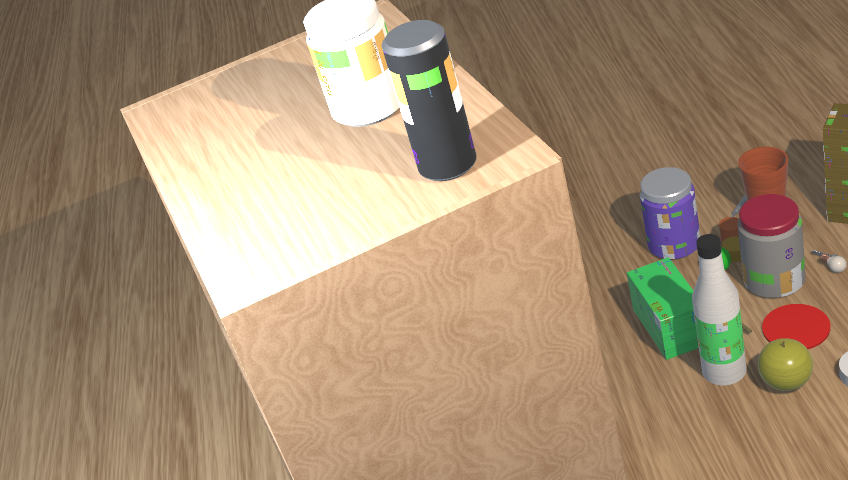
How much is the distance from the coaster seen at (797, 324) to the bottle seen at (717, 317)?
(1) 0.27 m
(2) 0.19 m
2
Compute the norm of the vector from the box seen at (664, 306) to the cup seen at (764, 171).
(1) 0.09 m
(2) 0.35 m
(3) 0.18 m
2
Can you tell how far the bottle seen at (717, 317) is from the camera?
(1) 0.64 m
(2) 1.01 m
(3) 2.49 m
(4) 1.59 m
4
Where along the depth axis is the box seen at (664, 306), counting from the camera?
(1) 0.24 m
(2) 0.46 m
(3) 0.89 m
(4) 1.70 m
4
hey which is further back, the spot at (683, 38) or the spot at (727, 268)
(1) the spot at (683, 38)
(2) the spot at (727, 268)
1
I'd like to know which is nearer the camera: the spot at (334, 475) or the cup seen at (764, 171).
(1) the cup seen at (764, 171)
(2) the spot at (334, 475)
2
